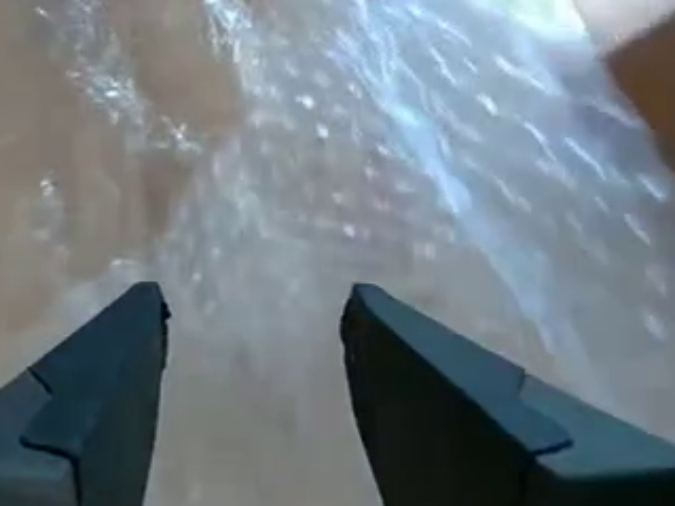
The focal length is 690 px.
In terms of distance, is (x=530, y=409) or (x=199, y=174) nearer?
(x=530, y=409)

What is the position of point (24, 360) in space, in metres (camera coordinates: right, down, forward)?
(-0.089, 0.031, 0.184)

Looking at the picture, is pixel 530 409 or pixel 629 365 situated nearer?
pixel 530 409

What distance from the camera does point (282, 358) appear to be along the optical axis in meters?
0.221

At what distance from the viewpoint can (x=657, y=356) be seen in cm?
29.1

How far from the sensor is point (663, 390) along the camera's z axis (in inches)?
11.36

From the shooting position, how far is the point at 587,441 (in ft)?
0.218

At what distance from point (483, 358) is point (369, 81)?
187 mm

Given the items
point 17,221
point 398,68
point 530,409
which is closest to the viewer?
point 530,409

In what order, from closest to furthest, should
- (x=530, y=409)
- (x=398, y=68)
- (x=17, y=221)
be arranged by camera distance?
(x=530, y=409) → (x=17, y=221) → (x=398, y=68)

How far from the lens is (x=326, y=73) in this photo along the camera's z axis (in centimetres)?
24.7

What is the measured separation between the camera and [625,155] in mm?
293

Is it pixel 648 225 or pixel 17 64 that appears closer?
pixel 17 64

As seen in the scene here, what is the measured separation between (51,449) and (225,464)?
0.158 meters

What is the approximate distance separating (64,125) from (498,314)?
0.540 ft

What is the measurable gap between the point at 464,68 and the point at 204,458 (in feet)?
0.574

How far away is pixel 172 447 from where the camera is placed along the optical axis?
0.656ft

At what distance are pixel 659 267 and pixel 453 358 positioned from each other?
237 millimetres

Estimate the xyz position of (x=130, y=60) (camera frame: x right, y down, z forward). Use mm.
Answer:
(-68, -63, 213)

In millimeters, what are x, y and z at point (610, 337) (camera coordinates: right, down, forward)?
(100, 31, 282)

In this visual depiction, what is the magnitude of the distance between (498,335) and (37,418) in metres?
0.216

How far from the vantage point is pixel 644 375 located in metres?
0.286

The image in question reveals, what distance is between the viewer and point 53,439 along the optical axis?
0.058 meters
